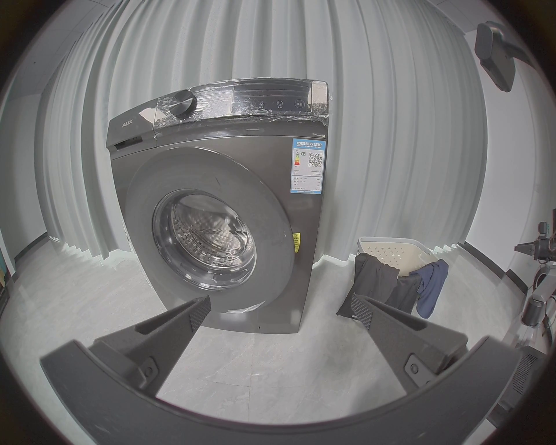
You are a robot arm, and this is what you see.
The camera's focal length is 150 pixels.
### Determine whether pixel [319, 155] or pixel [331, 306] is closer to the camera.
The nearer one is pixel [319, 155].

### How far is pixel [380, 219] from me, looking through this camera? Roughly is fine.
That's 39 in.

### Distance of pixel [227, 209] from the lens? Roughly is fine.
Roughly 13 in from the viewpoint.

